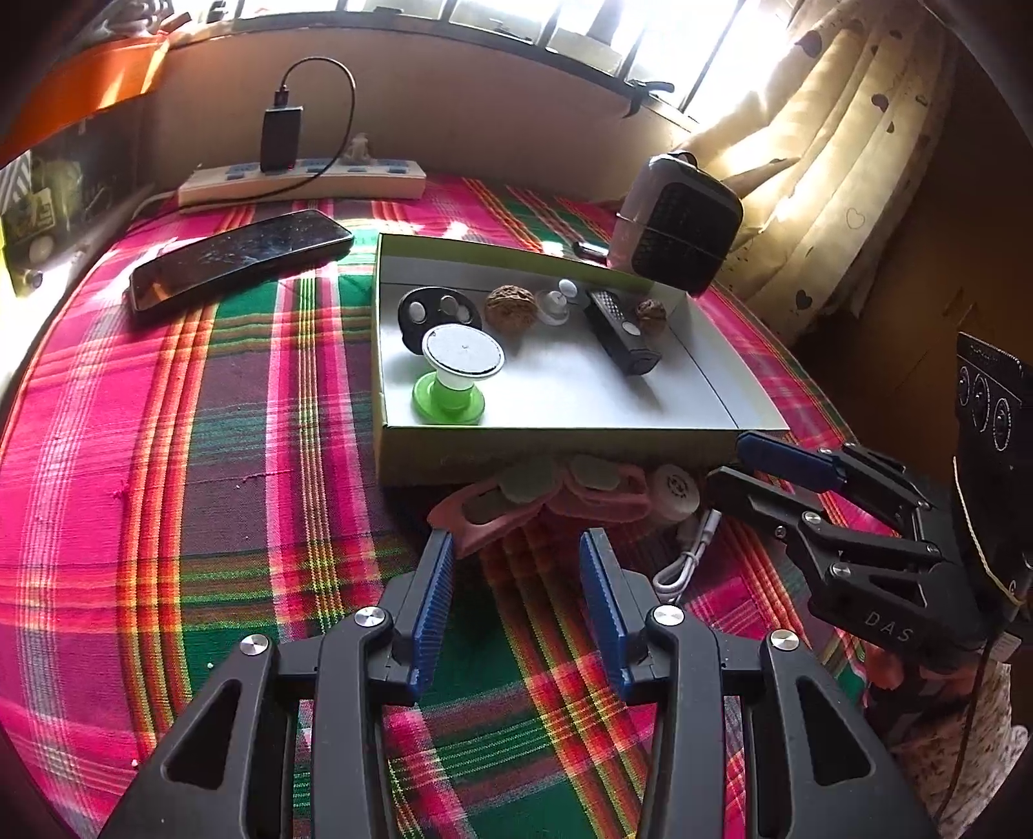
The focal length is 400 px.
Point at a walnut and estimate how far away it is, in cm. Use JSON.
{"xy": [511, 310], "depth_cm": 21.2}
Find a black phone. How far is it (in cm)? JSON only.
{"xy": [292, 242], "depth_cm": 21.1}
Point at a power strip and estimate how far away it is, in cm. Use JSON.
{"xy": [381, 179], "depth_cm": 30.7}
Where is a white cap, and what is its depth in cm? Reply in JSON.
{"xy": [672, 488], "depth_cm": 16.8}
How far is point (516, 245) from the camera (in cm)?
32.6
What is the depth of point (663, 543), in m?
0.172
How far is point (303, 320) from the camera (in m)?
0.187
